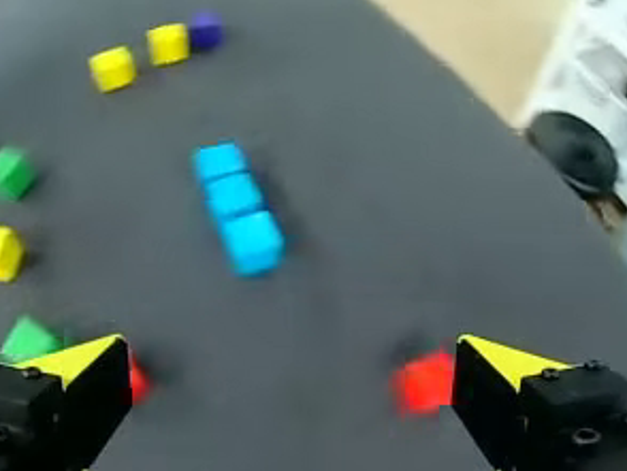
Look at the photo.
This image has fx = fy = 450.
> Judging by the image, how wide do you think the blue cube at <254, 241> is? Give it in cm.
roughly 3.7 centimeters
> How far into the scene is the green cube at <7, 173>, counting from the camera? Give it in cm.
roughly 31.9 centimeters
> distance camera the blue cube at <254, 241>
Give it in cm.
roughly 31.0 centimeters
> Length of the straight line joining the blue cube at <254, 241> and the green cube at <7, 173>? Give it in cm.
roughly 22.2 centimeters
